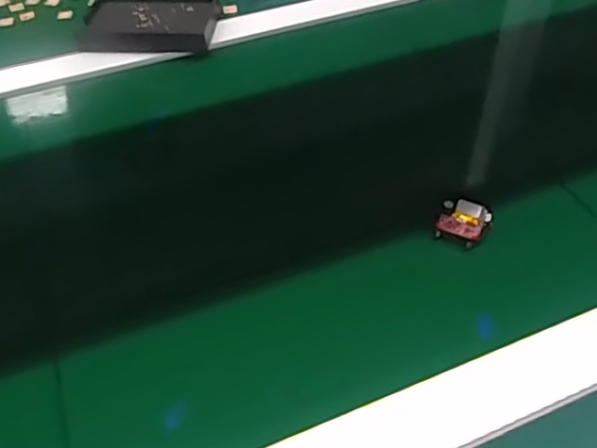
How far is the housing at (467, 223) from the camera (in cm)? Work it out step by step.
Edge pixels: (439, 214), (488, 230)
Physical span: about 3.7 cm
Span in the image = sqrt((488 - 439)^2 + (230 - 214)^2) = 52 px
Focal length: about 610 px
Distance from the camera = focal length * physical span / span in the image = 610 * 3.7 / 52 = 43.4 cm
